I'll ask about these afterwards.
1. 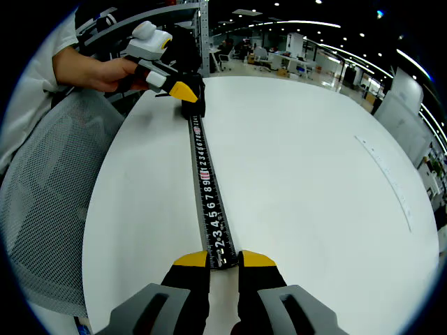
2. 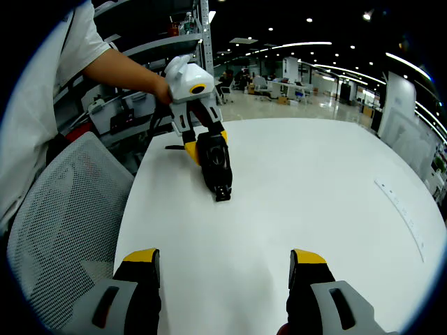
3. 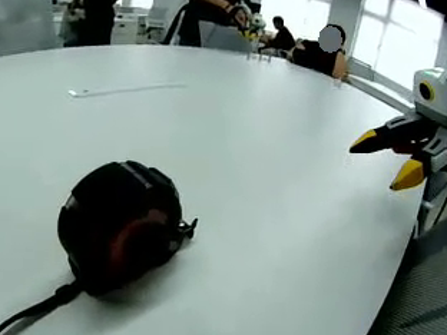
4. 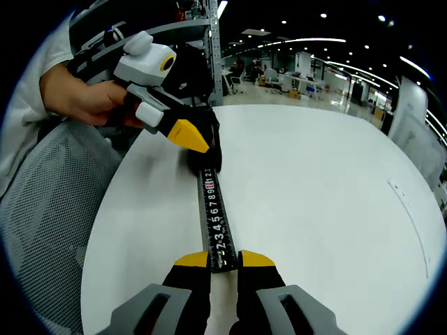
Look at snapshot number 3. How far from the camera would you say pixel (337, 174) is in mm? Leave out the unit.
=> 489
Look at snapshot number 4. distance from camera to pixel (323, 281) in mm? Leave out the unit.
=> 99
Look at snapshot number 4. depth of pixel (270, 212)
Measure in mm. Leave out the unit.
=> 175
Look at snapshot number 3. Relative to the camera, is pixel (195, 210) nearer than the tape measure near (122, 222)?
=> No
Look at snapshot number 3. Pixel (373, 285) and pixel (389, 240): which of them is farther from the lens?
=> pixel (389, 240)
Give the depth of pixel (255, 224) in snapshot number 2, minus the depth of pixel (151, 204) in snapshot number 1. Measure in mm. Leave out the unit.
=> 51
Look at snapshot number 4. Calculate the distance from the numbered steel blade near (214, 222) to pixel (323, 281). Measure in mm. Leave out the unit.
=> 135
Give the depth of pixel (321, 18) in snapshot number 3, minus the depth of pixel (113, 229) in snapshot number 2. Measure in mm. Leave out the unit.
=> 5300
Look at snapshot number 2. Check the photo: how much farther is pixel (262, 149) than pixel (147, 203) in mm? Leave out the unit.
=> 133
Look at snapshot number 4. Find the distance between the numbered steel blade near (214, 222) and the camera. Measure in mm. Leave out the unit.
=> 129
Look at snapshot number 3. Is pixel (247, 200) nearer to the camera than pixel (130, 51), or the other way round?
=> pixel (247, 200)
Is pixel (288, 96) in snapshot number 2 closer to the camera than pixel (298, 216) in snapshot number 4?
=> No
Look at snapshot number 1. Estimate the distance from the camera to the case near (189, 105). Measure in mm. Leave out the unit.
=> 264
